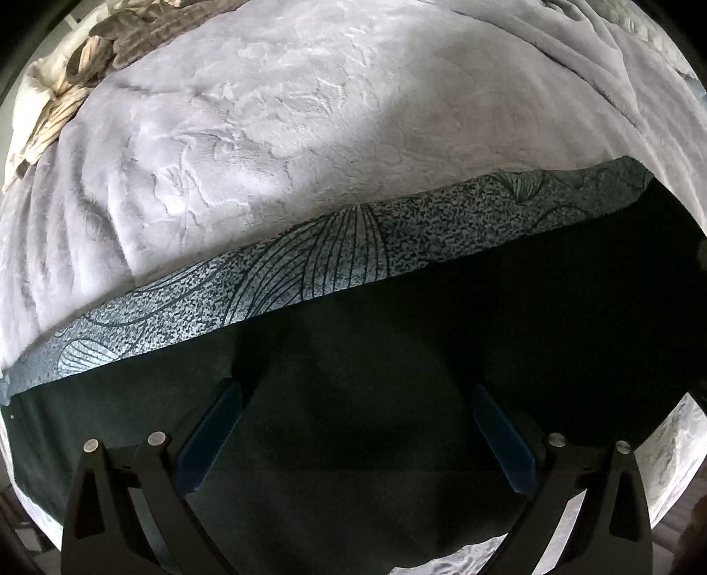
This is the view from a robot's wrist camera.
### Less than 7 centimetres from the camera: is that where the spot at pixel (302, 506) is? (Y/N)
N

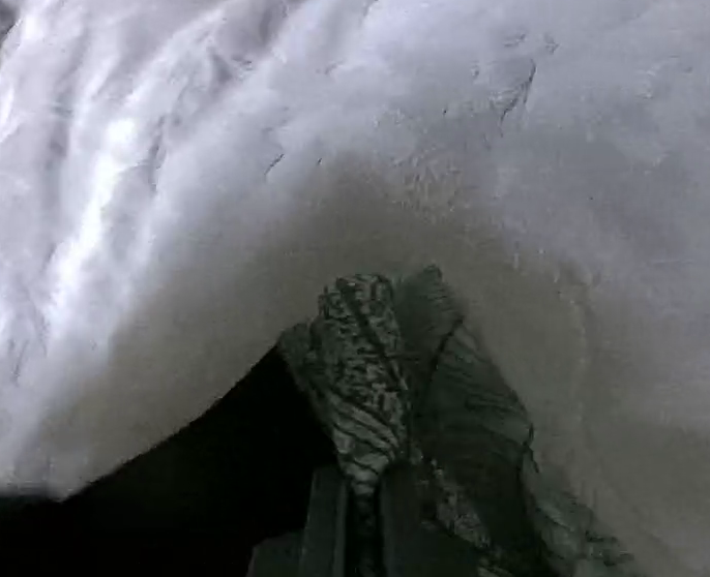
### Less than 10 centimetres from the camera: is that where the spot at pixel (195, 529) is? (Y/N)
N

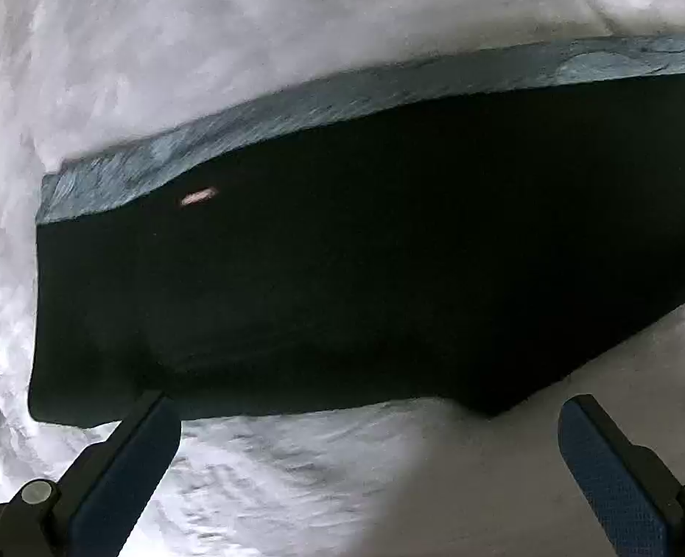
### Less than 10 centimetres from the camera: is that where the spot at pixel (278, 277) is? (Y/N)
N

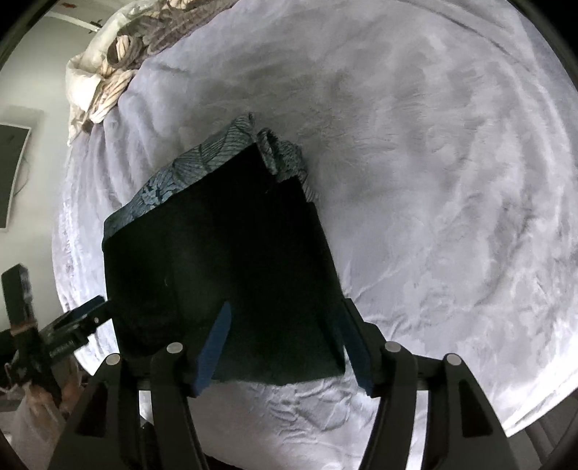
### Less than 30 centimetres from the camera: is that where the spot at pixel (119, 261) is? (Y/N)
Y

